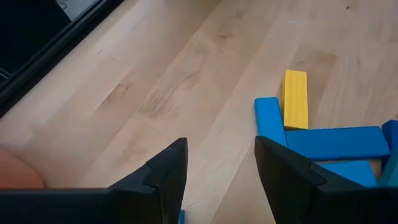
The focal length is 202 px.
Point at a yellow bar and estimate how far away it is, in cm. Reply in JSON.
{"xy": [295, 100], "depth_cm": 21.7}
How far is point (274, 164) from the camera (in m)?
0.083
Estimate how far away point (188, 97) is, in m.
0.249
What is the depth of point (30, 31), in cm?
107.5
